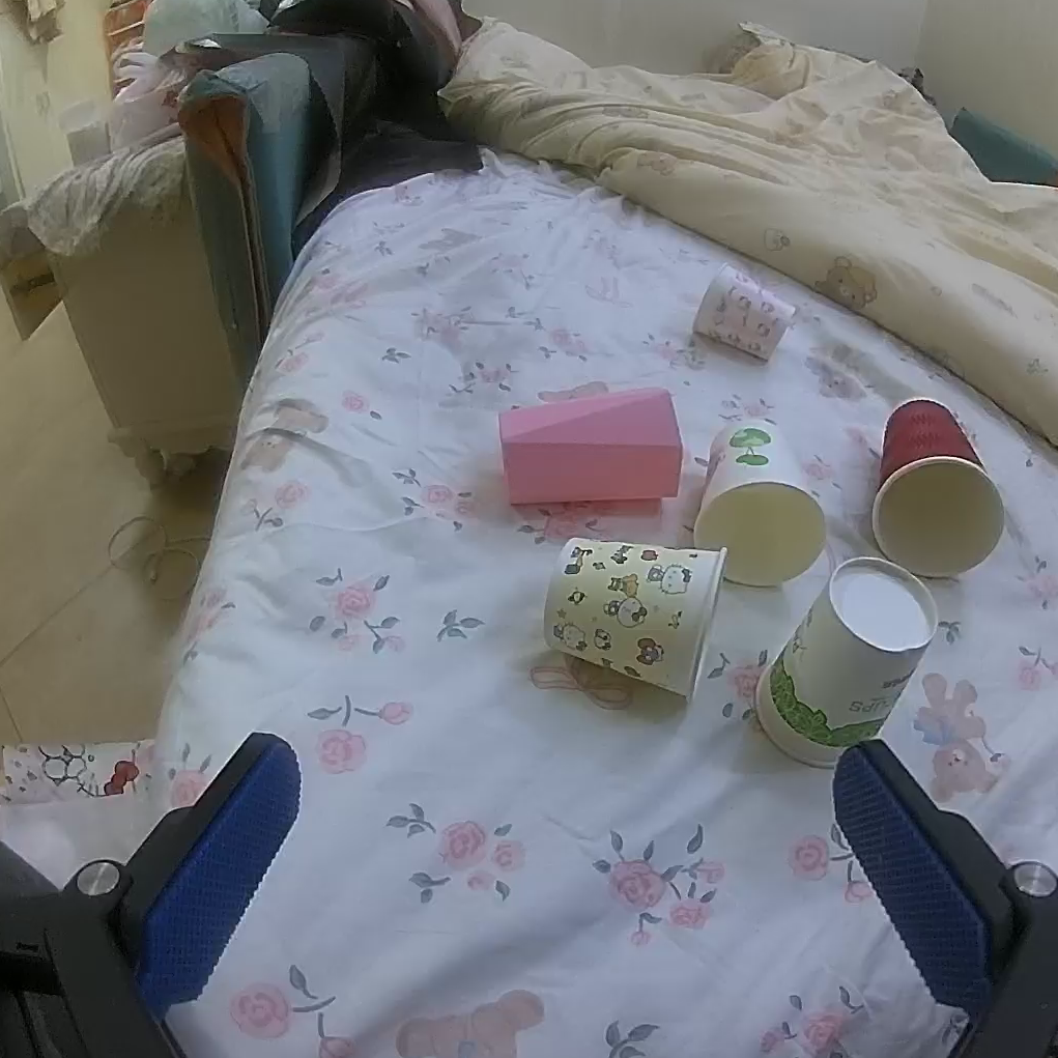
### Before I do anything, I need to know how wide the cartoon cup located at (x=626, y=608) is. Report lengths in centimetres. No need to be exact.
7 centimetres.

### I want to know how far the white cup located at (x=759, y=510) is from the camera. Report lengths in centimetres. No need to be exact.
31 centimetres.

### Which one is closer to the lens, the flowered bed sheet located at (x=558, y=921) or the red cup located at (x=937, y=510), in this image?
The flowered bed sheet.

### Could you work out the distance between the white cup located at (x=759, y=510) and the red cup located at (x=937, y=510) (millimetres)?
127 millimetres.

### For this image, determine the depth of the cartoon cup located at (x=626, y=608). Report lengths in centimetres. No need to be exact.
26 centimetres.

